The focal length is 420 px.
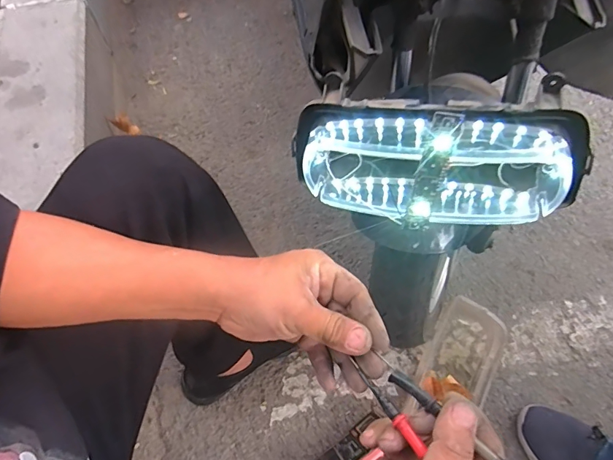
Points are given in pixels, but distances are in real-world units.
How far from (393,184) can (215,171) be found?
64.0 centimetres

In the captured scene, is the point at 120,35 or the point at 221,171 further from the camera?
the point at 120,35

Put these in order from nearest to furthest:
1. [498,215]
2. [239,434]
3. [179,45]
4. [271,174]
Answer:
[498,215], [239,434], [271,174], [179,45]

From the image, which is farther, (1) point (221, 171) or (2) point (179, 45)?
(2) point (179, 45)

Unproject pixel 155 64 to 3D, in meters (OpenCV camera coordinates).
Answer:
(-0.428, -0.467, 1.182)

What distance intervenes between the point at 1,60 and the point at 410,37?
0.905 metres

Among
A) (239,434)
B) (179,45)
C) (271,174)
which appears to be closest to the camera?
(239,434)

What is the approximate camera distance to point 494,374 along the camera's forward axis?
0.745m

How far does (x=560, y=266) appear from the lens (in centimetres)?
86.0

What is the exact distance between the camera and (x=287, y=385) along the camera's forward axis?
77.4 cm

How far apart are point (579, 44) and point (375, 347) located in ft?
2.264

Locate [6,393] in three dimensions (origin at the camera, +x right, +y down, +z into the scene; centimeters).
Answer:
(-23.8, 12.9, 33.2)

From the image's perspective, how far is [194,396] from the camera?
730mm

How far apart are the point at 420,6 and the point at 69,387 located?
0.558 metres

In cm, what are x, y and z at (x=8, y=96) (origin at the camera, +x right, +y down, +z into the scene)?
(-62.6, -28.1, 87.8)

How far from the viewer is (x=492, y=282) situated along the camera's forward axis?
85.7 centimetres

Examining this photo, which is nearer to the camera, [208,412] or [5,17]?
[208,412]

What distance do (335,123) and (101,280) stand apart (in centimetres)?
28.4

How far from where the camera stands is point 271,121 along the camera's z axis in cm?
106.5

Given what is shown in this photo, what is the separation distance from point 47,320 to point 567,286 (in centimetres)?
88.8

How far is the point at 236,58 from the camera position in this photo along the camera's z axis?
118.4 cm

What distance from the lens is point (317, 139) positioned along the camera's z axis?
0.476 metres

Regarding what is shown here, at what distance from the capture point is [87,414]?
41.8 centimetres
